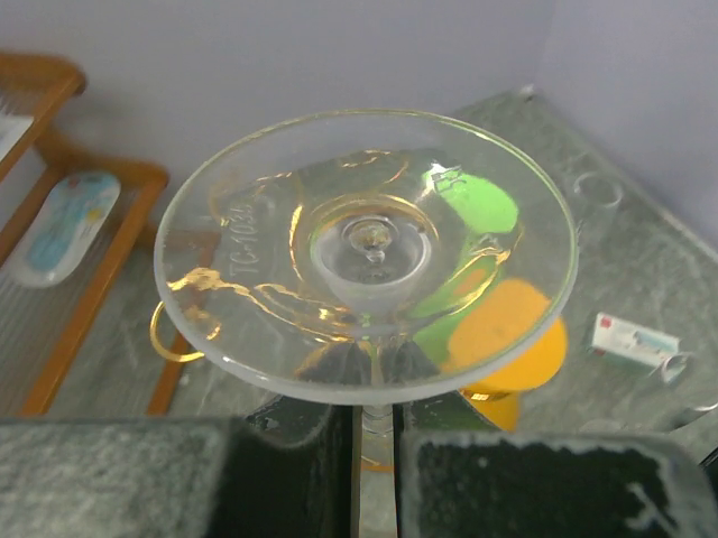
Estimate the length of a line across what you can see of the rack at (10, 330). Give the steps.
Physical size ≈ 34.2 cm
Opposite edges: (49, 56), (49, 406)
Size in the image = 406 − 56 = 350 px
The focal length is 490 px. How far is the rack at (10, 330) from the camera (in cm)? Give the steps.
Depth = focal length × physical size / size in the image = 490 × 34.2 / 350 = 47.9 cm
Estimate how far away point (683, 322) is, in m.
0.70
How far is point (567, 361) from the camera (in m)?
0.66
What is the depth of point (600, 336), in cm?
64.8
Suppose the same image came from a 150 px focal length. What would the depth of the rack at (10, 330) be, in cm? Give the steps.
Depth = focal length × physical size / size in the image = 150 × 34.2 / 350 = 14.7 cm
